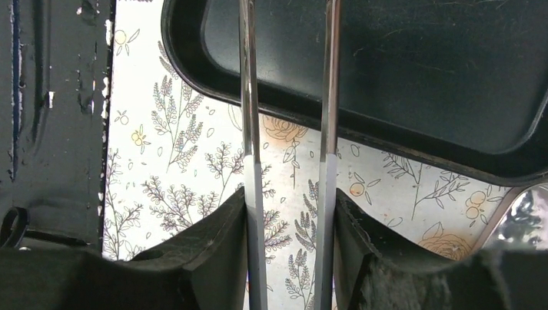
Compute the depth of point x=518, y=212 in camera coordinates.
about 0.20m
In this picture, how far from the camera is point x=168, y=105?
about 0.22m
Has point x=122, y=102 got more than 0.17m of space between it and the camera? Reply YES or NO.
YES
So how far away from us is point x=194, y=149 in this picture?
about 0.22m
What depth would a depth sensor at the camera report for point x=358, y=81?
about 0.20m
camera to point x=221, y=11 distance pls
about 0.20m
